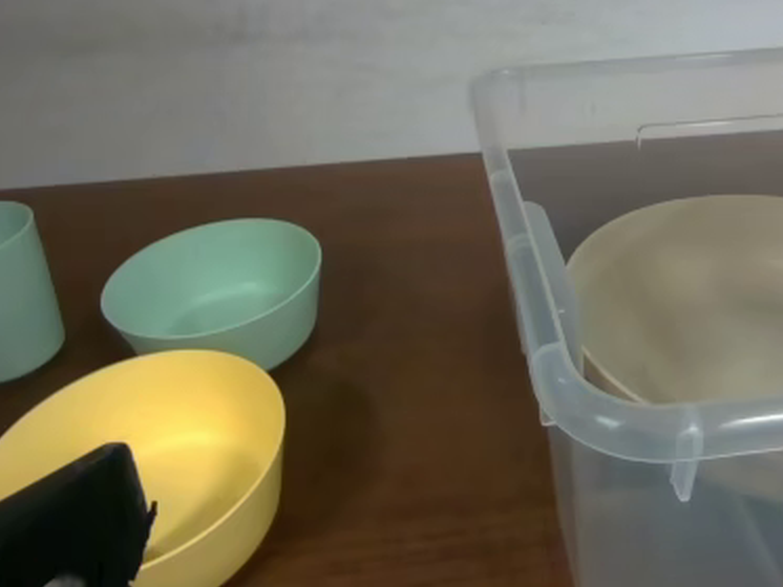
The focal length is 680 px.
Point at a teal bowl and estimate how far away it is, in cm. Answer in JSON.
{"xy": [215, 290], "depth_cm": 42.4}
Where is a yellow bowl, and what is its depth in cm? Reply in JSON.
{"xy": [187, 403], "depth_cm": 31.7}
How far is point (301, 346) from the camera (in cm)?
39.0
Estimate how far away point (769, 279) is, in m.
0.380
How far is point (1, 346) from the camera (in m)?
0.366
